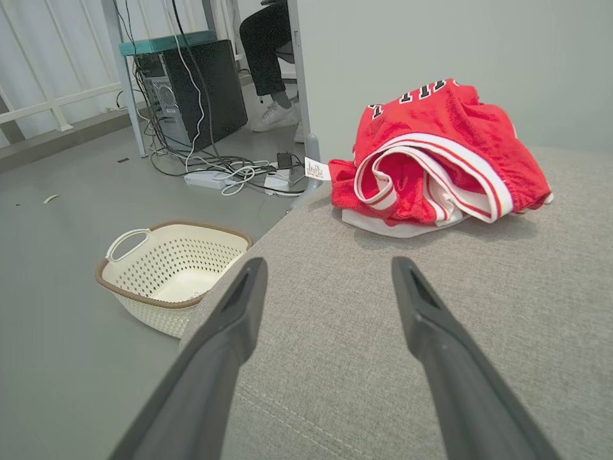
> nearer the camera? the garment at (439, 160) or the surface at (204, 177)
garment at (439, 160)
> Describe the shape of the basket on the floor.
The basket is an open container with rounded corners, sloping sides and a curved handle.
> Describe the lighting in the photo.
The scene is brightly and evenly lit, with only soft shadows.
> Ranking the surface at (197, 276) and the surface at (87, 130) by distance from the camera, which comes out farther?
surface at (87, 130)
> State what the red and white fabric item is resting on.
The red and white fabric item is resting on a grey fabric-covered surface.
